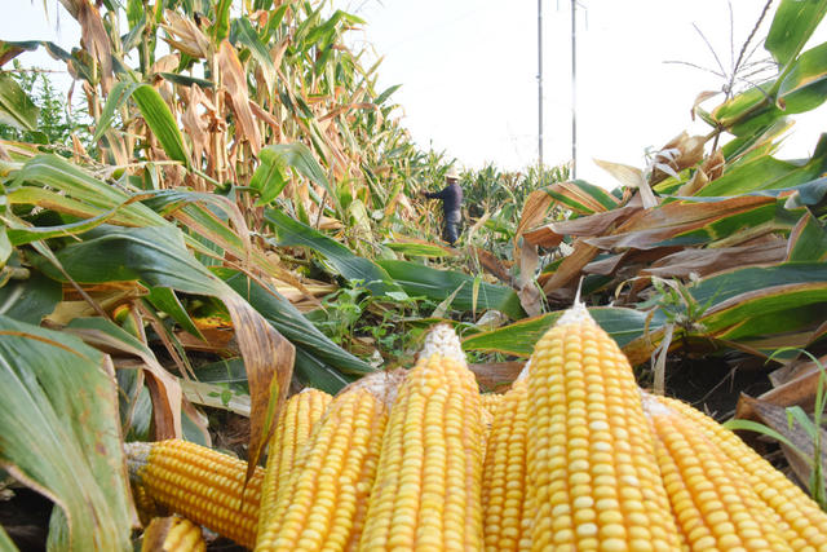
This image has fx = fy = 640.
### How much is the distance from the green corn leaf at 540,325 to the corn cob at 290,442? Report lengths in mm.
395 mm

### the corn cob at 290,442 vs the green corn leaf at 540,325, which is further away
the green corn leaf

